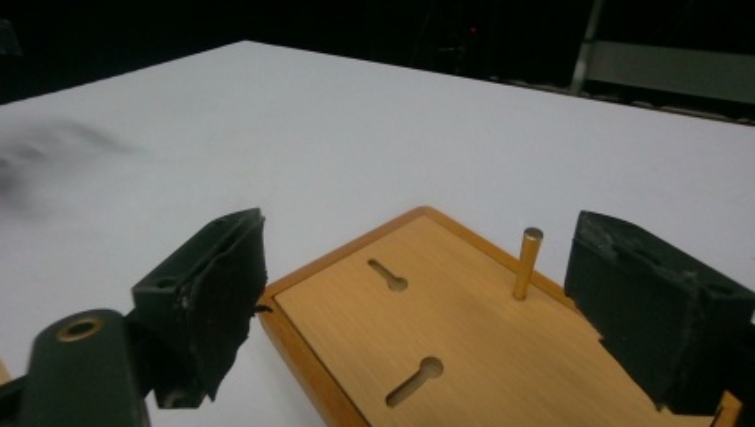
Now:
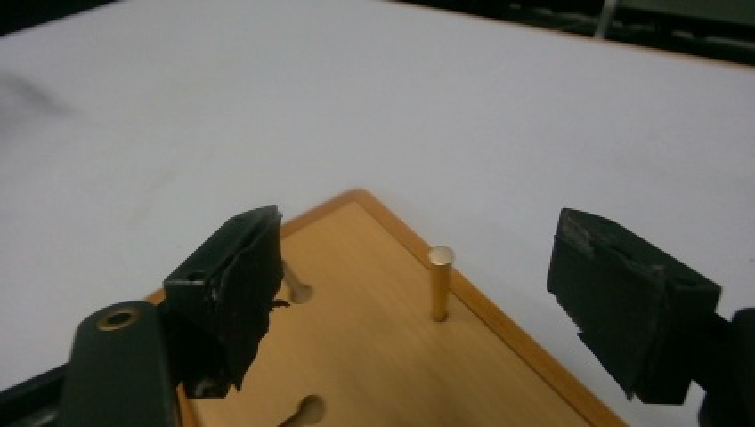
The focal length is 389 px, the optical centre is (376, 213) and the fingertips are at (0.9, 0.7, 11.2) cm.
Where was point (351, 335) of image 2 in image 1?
[449, 312]
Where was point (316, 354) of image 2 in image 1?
[423, 327]
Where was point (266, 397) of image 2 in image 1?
[390, 359]
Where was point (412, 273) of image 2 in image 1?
[487, 266]
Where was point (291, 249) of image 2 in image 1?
[379, 252]
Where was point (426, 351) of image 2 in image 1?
[515, 321]
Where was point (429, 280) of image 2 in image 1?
[505, 270]
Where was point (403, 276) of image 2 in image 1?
[480, 268]
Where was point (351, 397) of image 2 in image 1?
[462, 357]
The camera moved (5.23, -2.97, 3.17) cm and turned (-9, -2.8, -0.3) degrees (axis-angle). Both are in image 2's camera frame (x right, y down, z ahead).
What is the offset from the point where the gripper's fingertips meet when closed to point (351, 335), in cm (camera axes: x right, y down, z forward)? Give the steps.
Match in image 1: (449, 312)
Lens distortion: small
With the camera's turn undone = (449, 312) rotated by (9, 2.8, 0.3) degrees = (466, 250)
Parallax in x = 466 - 351 = 115 px
Pixels from centre = 466 - 376 = 90 px
Depth = (focal length × move right - pixels from centre × move ahead) / parallax = (389 × 5.23 - 90 × 3.17) / 115 = (2034.47 - 285.3) / 115 = 1749.17 / 115 = 15.2 cm
Right of the camera = (x - centre x) × depth / focal length = (351 - 376) × 15.2 / 389 = -1.0 cm
Down from the camera = (y - centre y) × depth / focal length = (335 - 213) × 15.2 / 389 = 4.8 cm
Offset = (right, down, depth) - fingertips = (-1.0, 4.8, 15.2) - (0.9, 0.7, 11.2) = (-1.9, 4.1, 4.0) cm
Is that point where the fingertips would close? no
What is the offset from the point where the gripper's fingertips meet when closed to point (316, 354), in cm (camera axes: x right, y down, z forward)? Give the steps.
Match in image 1: (423, 327)
Lens distortion: small
With the camera's turn undone = (423, 327) rotated by (9, 2.8, 0.3) degrees = (440, 264)
Parallax in x = 440 - 316 = 124 px
Pixels from centre = 440 - 376 = 64 px
Depth = (focal length × move right - pixels from centre × move ahead) / parallax = (389 × 5.23 - 64 × 3.17) / 124 = (2034.47 - 202.88) / 124 = 1831.59 / 124 = 14.8 cm
Right of the camera = (x - centre x) × depth / focal length = (316 - 376) × 14.8 / 389 = -2.3 cm
Down from the camera = (y - centre y) × depth / focal length = (354 - 213) × 14.8 / 389 = 5.4 cm
Offset = (right, down, depth) - fingertips = (-2.3, 5.4, 14.8) - (0.9, 0.7, 11.2) = (-3.2, 4.7, 3.6) cm
Is that point where the fingertips would close? no
